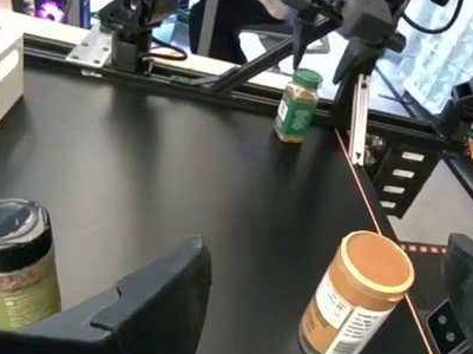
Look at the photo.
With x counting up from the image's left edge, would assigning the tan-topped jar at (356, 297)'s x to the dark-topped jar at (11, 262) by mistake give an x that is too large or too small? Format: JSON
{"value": "too large"}

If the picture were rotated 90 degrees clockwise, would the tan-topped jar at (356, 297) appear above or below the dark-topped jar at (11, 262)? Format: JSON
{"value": "below"}

